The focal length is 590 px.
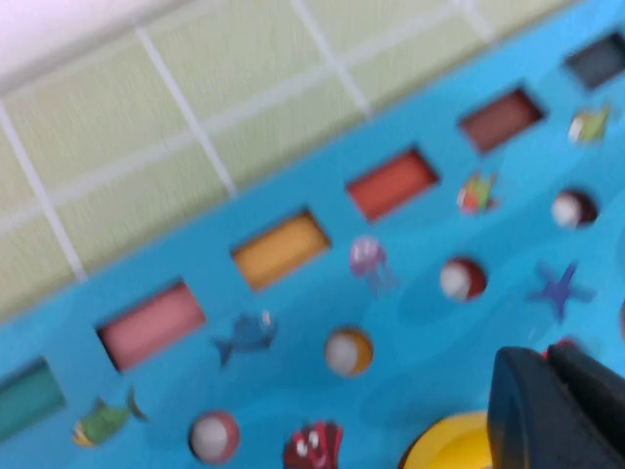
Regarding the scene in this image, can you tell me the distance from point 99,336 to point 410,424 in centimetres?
8.2

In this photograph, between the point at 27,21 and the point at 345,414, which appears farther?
the point at 27,21

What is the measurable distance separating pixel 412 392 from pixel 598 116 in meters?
0.10

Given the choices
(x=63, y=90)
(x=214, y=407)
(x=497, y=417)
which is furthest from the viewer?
(x=63, y=90)

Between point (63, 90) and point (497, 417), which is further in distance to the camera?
point (63, 90)

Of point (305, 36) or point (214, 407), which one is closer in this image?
point (214, 407)

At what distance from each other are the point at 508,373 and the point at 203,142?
11.3cm

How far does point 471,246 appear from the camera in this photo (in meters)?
0.16

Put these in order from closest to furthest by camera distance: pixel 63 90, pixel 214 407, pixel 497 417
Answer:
pixel 497 417 → pixel 214 407 → pixel 63 90

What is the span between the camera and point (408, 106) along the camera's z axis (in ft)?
0.58

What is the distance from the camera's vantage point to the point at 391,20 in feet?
0.64

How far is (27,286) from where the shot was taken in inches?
6.37

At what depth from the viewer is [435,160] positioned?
6.75 inches

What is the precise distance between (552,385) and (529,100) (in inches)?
4.43

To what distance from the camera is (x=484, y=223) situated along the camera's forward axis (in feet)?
0.54

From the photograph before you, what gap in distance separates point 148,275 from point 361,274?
57 millimetres

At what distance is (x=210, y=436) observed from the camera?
0.479 feet

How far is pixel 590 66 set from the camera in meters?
0.18

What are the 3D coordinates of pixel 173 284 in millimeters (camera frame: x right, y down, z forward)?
(-37, 12, 158)

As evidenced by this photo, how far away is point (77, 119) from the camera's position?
179mm

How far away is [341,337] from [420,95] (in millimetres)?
77

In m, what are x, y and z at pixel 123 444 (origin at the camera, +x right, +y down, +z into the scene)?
(-0.046, 0.049, 0.144)

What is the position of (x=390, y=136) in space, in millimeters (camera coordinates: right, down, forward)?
(22, -31, 174)
